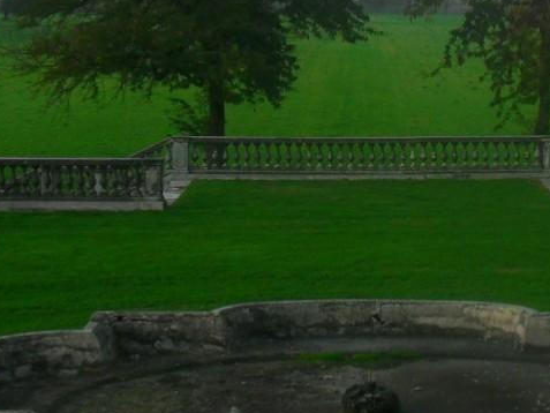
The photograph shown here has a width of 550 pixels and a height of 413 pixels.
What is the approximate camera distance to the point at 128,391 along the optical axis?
1562 centimetres

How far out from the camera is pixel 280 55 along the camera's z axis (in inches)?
1479

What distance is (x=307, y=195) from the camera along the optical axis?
30.0 m

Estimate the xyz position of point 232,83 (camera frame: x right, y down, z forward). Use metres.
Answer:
(-1.22, -3.53, 37.01)

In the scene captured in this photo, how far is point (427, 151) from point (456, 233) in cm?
796

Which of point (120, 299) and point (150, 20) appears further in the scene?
point (150, 20)

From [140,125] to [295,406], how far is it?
39.8 meters

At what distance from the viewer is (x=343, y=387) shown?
611 inches

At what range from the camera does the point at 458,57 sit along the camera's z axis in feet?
126

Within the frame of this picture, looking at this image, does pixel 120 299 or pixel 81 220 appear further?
pixel 81 220

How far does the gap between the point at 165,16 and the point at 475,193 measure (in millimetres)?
10817

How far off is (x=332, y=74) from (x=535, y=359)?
6267 centimetres

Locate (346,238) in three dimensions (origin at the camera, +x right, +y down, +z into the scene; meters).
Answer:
(1.37, 0.61, 24.61)

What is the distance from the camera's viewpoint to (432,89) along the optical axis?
225 feet

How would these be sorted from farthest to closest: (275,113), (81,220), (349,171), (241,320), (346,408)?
1. (275,113)
2. (349,171)
3. (81,220)
4. (241,320)
5. (346,408)

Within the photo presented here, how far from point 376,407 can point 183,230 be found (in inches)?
482

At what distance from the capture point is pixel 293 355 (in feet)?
55.6

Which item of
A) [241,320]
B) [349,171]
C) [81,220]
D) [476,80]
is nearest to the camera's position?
[241,320]

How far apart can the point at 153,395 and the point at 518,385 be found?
4.34m

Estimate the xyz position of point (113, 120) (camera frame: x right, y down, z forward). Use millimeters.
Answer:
(-6882, -3686, 55542)

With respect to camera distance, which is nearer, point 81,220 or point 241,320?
point 241,320

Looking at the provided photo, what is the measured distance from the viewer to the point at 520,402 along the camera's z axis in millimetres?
14750

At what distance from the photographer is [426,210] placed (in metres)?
27.7
